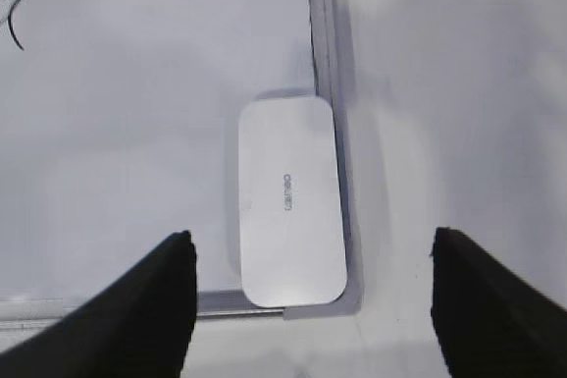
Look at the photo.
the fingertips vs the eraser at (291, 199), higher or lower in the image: lower
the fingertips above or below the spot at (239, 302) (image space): above
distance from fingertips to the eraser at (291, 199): 169 millimetres
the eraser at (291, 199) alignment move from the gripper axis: 9 millimetres to the left / 68 millimetres down
